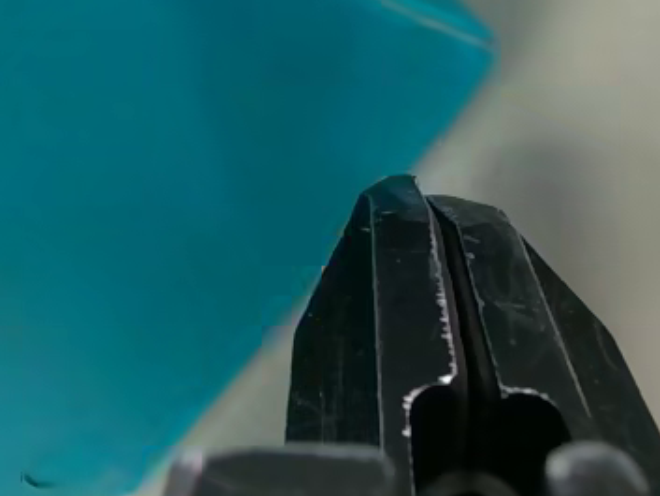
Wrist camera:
Say which is more distant from the camera: the spot at 595,70 or the spot at 414,287.
That's the spot at 595,70.
Say which is more distant from the camera: the spot at 629,90 or the spot at 337,285.
That's the spot at 629,90.
Please determine how far apart the spot at 629,90 and the spot at 595,70 are.
Estimated: 0.006 m.
distance camera the spot at 522,300
The camera is 0.068 m from the spot at 522,300.
Give an estimate of the distance between the spot at 414,287 and the spot at 373,298.
They're about 0.004 m apart.
I want to know how far the spot at 470,289 is from the spot at 337,285.
The distance is about 0.013 m.
The spot at 470,289 is less than 0.04 m from camera, true? Reply YES or NO.
NO
